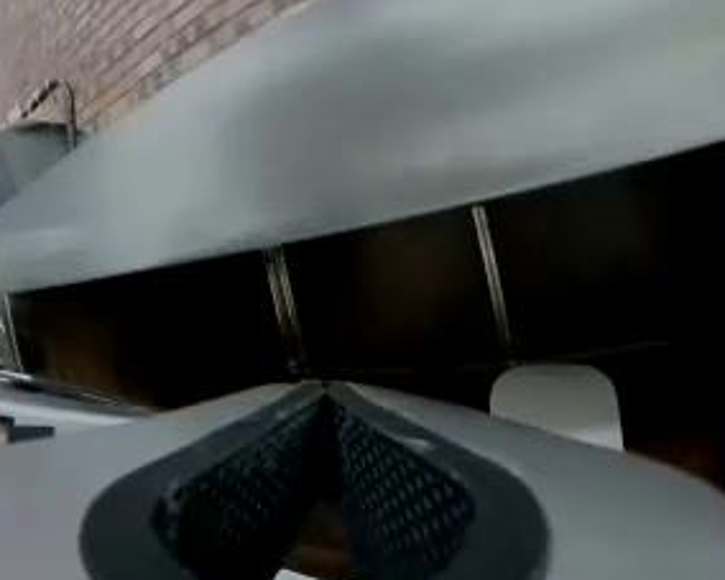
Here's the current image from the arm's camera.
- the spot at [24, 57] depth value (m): 1.196
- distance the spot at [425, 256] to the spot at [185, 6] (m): 0.856
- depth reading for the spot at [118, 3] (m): 0.832
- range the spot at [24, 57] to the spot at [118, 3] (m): 0.934
